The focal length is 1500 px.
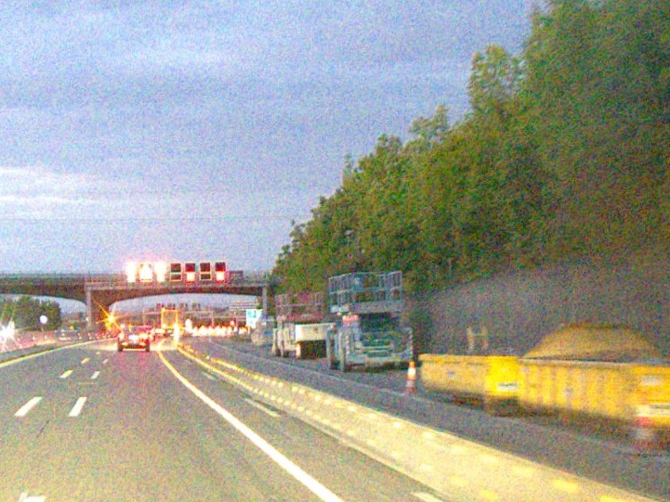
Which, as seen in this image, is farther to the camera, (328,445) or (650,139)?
(650,139)

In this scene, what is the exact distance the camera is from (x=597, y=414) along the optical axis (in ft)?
70.7

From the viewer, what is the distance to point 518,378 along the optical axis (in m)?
26.4

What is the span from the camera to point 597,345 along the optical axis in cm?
2535

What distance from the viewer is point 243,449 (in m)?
18.4

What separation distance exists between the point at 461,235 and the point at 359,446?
1433 inches

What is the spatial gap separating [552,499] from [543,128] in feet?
102

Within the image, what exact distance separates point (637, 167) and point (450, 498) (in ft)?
90.5

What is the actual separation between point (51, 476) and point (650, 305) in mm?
18433

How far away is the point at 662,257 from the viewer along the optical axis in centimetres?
2984

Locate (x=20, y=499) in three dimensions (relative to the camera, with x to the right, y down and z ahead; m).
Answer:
(-2.69, 2.04, 12.67)

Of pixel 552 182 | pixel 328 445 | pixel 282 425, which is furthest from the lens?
pixel 552 182

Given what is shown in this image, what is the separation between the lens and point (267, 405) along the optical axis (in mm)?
27534

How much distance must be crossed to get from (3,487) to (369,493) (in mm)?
3366

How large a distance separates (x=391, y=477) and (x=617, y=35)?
82.0 feet

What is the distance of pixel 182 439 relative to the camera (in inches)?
767

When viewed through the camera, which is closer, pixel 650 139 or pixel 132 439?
pixel 132 439

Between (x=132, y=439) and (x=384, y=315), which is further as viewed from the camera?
(x=384, y=315)

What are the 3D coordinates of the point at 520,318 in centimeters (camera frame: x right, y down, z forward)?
(479, 171, 4000)

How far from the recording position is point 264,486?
14124 mm

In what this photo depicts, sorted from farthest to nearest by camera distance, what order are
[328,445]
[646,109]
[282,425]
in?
[646,109], [282,425], [328,445]

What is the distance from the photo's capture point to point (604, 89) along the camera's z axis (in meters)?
39.4

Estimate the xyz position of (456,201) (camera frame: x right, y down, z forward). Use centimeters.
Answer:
(484, -188, 6185)
